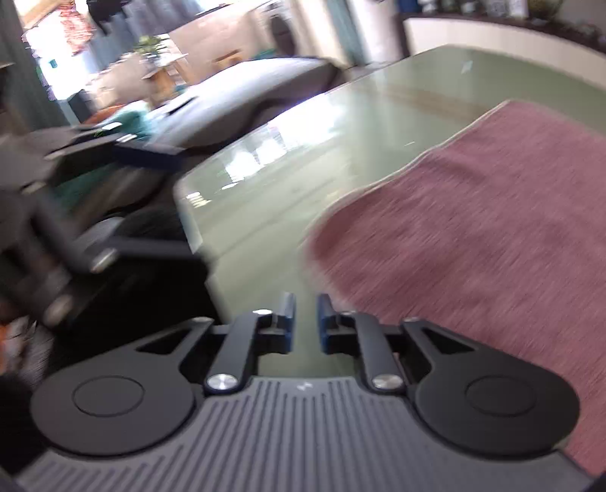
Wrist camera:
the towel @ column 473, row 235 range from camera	18.6 cm
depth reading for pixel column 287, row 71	87.9 cm
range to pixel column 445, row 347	7.4 cm
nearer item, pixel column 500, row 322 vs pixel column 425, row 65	pixel column 500, row 322
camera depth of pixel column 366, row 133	33.1 cm
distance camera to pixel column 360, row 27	195.0 cm
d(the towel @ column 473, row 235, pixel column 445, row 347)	14.4 cm
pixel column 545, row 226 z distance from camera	16.3 cm
